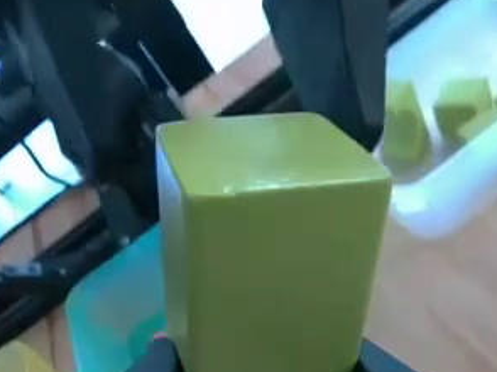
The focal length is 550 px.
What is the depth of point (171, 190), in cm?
8.2
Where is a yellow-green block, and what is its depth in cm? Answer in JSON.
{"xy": [274, 188], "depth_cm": 7.3}
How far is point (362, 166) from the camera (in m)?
0.077
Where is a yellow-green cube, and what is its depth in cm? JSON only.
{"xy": [406, 139], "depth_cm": 41.2}
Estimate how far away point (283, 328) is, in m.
0.085
